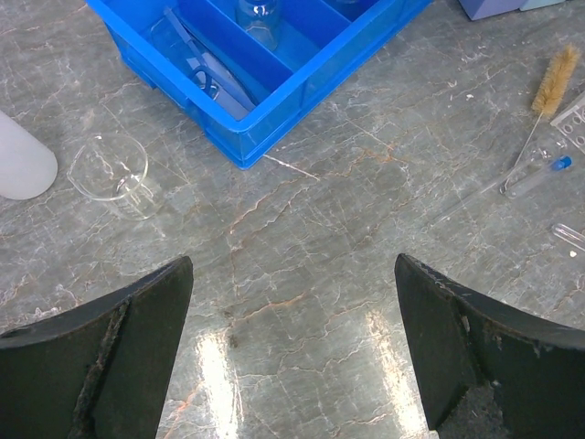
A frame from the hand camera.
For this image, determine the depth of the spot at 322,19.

About 369 mm.

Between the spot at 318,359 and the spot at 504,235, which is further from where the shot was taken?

The spot at 504,235.

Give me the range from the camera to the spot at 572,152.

About 402 mm.

